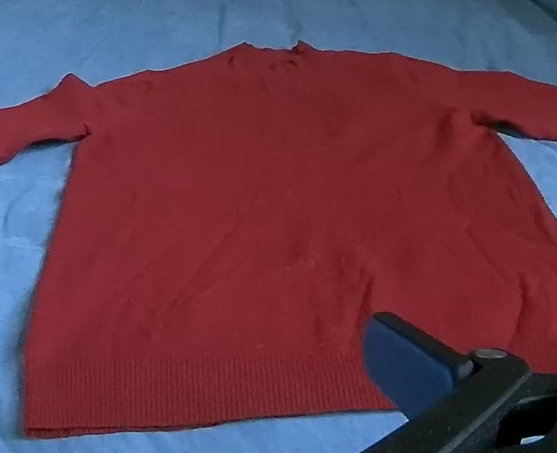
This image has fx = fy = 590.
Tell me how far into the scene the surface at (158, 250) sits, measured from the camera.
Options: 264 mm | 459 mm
459 mm

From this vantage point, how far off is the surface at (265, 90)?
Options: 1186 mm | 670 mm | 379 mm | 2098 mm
670 mm

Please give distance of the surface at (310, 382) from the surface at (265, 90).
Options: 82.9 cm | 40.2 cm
40.2 cm

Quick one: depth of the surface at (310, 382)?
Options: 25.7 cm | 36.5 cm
36.5 cm

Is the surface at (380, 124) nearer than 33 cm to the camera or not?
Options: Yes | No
No

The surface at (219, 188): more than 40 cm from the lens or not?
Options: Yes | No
Yes

